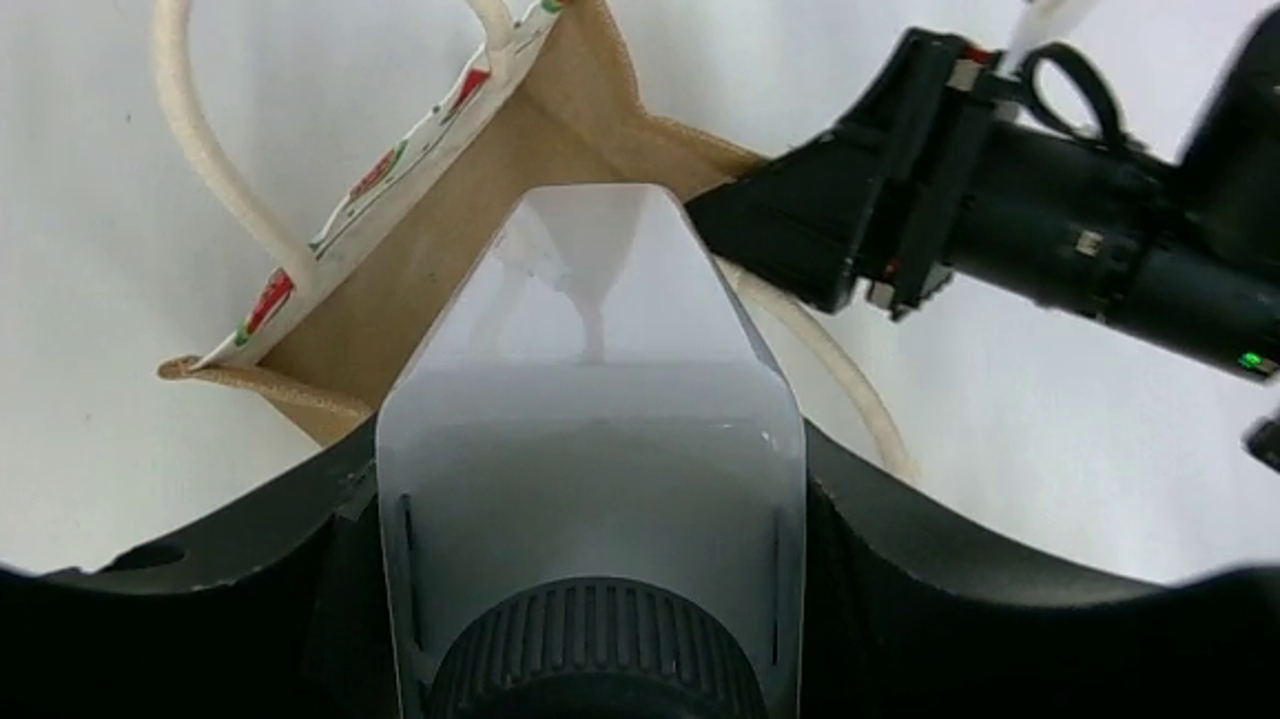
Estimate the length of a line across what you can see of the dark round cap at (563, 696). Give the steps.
Actual size ≈ 3.2 cm
Opposite edges: (430, 696), (760, 696)
Apparent size = 760 − 430 = 330 px
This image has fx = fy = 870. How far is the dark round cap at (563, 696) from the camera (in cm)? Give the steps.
Depth = focal length × actual size ÷ apparent size = 870 × 3.2 ÷ 330 = 8.4 cm
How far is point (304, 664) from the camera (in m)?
0.074
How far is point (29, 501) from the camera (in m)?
0.412
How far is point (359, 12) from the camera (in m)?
0.477
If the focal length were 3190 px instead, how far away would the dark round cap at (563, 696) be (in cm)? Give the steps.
Depth = focal length × actual size ÷ apparent size = 3190 × 3.2 ÷ 330 = 30.9 cm
